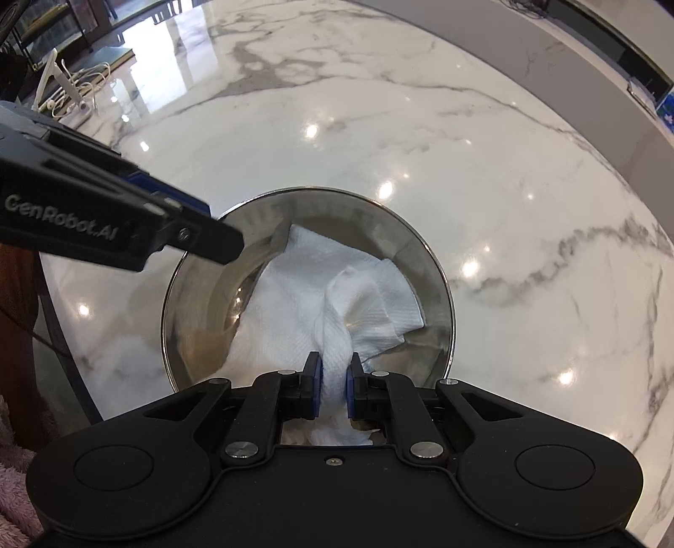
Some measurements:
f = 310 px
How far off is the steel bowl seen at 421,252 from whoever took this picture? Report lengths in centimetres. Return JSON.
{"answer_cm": 13.1}
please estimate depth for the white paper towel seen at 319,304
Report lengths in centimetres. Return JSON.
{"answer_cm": 14.0}
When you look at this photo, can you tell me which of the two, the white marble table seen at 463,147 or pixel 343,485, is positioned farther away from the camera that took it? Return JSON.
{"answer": "white marble table seen at 463,147"}
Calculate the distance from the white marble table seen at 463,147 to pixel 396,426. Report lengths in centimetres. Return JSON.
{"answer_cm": 27.3}
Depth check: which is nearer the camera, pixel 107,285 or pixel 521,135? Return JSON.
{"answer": "pixel 107,285"}
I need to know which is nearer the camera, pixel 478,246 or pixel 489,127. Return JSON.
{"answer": "pixel 478,246"}
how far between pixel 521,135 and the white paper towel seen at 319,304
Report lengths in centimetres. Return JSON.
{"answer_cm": 30.3}
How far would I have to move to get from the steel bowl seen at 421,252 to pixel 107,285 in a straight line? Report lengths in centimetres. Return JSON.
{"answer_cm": 23.2}
